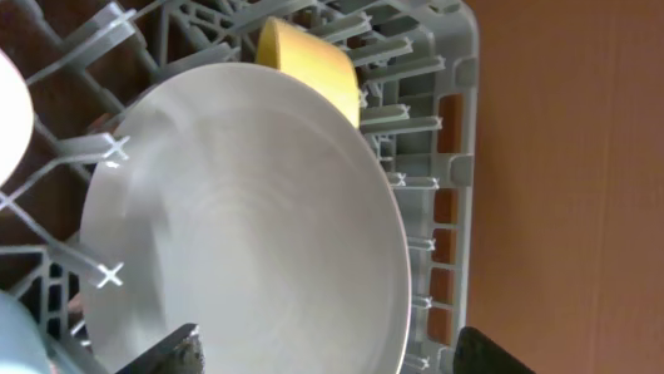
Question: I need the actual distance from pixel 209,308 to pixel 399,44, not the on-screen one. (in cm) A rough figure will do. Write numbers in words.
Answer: Twenty-six centimetres

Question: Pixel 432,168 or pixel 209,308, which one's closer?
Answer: Pixel 209,308

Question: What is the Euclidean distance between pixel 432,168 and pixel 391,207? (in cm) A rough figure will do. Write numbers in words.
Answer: Twenty-eight centimetres

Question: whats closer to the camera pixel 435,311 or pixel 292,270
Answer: Pixel 292,270

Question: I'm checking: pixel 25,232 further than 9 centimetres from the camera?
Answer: Yep

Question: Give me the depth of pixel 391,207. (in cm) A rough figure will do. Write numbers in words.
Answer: Sixteen centimetres

